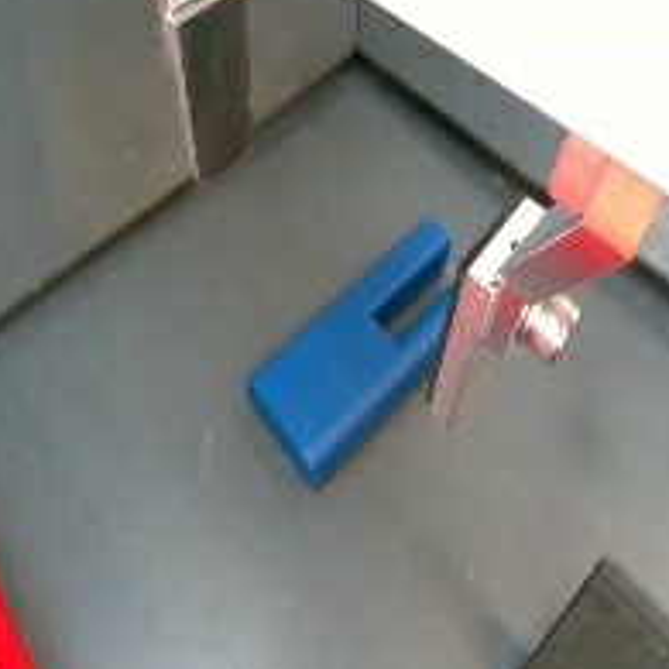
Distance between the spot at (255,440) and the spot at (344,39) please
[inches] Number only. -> 7.3
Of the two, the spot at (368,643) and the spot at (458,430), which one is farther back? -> spot at (458,430)
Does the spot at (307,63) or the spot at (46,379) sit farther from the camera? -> spot at (307,63)
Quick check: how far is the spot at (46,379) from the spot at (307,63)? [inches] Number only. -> 7.0
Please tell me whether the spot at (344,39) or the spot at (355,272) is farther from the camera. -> spot at (344,39)
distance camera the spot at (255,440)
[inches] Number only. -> 7.9
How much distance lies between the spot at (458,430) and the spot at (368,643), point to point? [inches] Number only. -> 2.8
